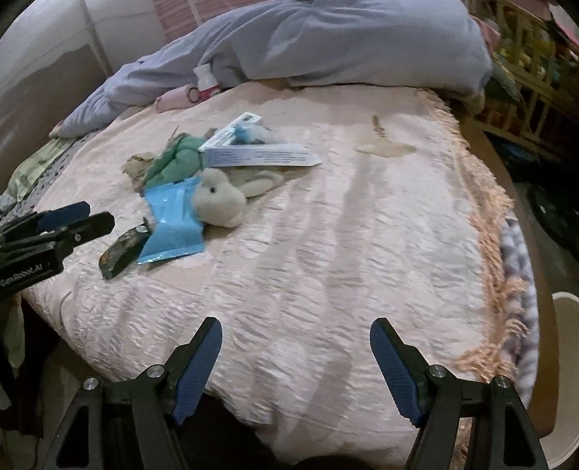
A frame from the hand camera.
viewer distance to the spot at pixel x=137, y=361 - 0.161 meters
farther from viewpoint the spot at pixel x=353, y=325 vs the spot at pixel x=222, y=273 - the spot at pixel x=222, y=273
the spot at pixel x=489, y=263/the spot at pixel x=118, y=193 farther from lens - the spot at pixel x=118, y=193
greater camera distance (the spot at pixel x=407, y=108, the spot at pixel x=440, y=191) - the spot at pixel x=407, y=108
